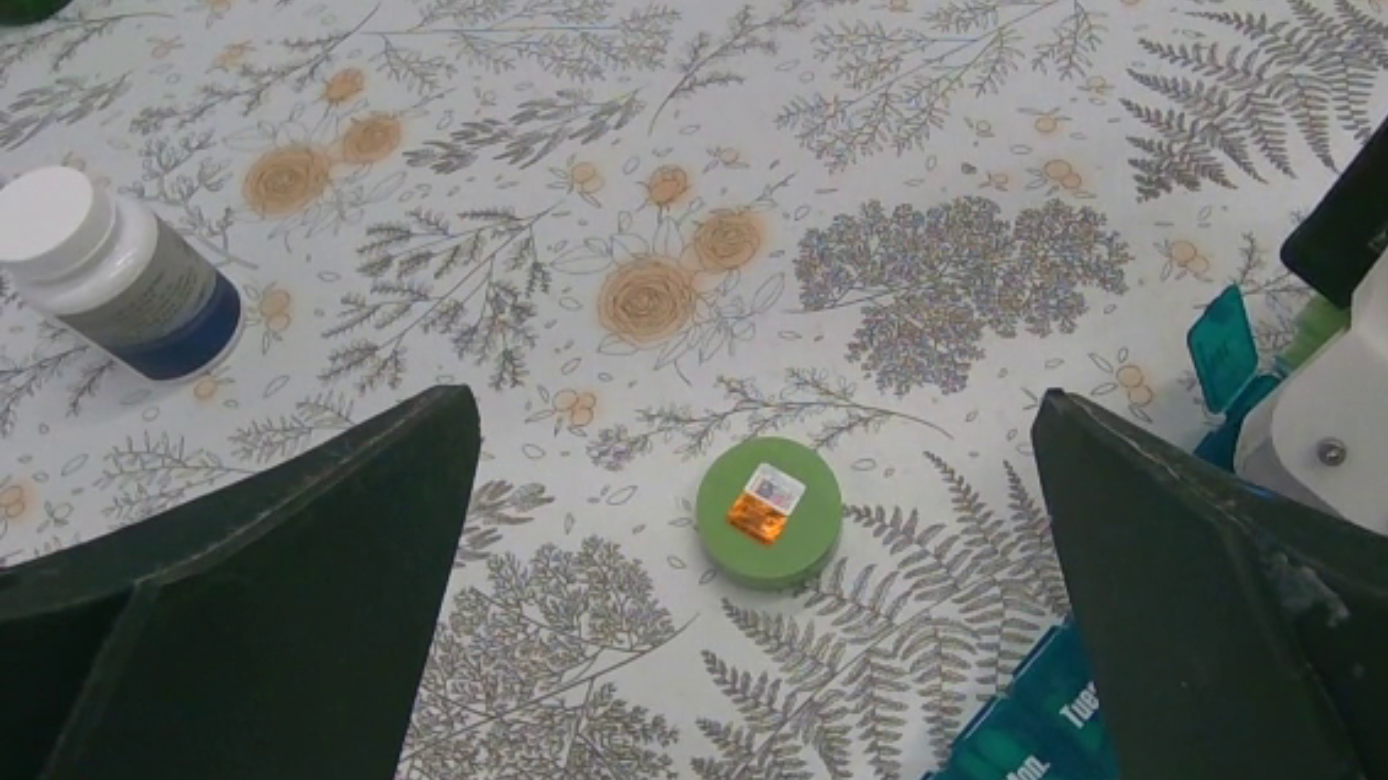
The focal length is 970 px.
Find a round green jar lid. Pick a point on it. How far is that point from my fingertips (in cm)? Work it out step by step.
Where the fingertips would meet: at (756, 414), depth: about 14.9 cm
Round green jar lid: at (761, 565), depth: about 31.4 cm
Ahead = object depth - fingertip depth = 31.4 - 14.9 = 16.5 cm
Right of the fingertips: about 0.0 cm
Down from the fingertips: about 6.9 cm
Straight-line distance = sqrt(ahead^2 + right^2 + down^2) = sqrt(16.5^2 + 0.0^2 + 6.9^2) = 17.9 cm
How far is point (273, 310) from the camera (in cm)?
39.5
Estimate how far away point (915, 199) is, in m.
0.398
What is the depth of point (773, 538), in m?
0.317
